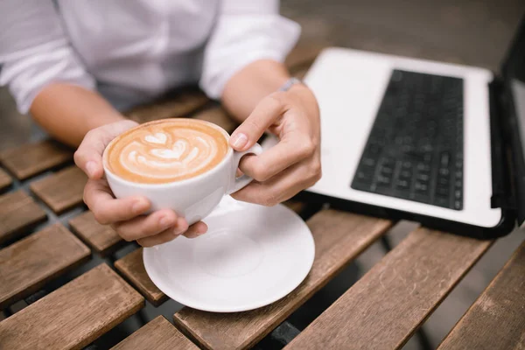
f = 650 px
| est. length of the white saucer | 154 mm |
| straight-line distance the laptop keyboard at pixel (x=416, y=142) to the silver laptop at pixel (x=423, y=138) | 14 mm |
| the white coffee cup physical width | 118 mm |
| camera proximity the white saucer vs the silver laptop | the white saucer |
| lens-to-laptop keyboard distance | 742 mm |
